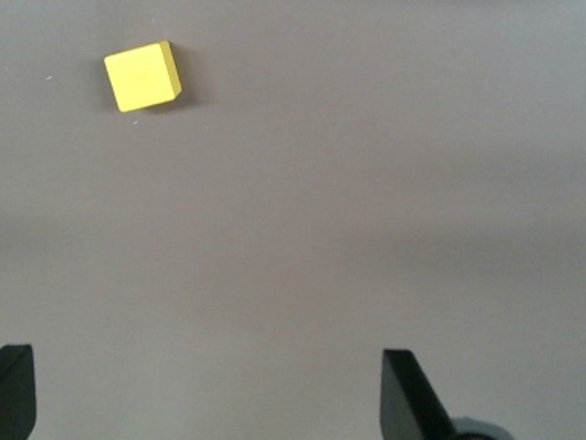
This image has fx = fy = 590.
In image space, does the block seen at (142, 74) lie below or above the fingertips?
Above
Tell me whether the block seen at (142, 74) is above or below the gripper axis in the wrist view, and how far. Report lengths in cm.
Up: 8.3 centimeters
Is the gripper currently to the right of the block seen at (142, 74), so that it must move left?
Yep
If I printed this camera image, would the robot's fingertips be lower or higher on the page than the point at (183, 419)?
Higher
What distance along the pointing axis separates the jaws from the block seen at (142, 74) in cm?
34.5 centimeters
